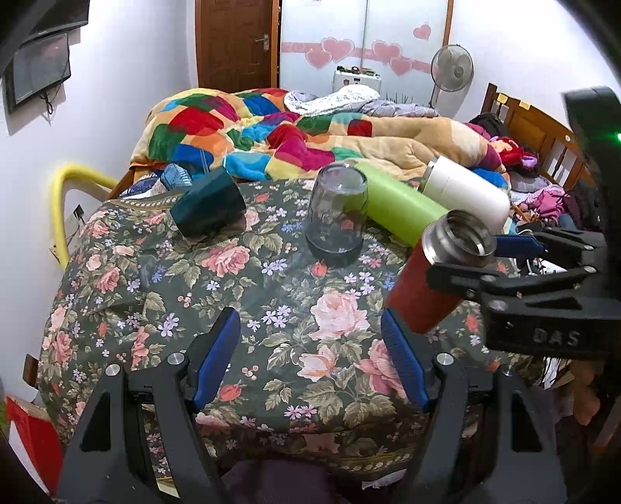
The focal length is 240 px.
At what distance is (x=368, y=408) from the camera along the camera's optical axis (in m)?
0.171

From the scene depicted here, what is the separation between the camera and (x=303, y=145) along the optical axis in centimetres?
60.1

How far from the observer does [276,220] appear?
1.012ft

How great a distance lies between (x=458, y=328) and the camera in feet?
0.710

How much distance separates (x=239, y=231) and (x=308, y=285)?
119 mm

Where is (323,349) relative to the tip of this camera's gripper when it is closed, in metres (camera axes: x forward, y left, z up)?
(0.075, -0.012, -0.056)

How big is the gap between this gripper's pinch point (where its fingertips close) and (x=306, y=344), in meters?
0.094

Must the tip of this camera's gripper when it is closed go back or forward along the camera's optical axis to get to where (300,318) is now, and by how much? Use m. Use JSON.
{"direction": "forward", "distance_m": 0.094}

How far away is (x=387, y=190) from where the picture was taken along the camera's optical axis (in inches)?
10.73

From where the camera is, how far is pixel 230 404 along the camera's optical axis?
0.548 feet

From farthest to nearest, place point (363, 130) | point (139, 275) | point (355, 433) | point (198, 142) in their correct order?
point (363, 130)
point (198, 142)
point (139, 275)
point (355, 433)

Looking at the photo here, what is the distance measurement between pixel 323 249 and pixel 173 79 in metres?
2.488

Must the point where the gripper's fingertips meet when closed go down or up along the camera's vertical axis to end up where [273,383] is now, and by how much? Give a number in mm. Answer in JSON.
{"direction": "down", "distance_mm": 82}

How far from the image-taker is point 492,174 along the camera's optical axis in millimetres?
597

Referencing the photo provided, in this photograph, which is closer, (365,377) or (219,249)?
(365,377)

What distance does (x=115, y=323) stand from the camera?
0.784 ft

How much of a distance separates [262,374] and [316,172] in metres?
0.452

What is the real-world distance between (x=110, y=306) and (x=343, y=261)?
334 millimetres

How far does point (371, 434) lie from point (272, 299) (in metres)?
0.237

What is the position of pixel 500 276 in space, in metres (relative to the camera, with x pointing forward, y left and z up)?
(0.087, -0.090, -0.013)

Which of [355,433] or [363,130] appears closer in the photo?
[355,433]

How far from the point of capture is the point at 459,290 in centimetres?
11.3

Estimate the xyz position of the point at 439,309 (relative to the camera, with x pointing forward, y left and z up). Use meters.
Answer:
(0.162, -0.100, -0.047)

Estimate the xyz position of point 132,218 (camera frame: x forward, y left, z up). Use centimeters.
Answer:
(44.2, 41.9, 7.3)

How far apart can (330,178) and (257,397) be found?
0.222m

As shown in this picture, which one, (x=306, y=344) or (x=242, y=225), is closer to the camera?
(x=306, y=344)

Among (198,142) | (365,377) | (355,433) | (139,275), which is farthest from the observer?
(198,142)
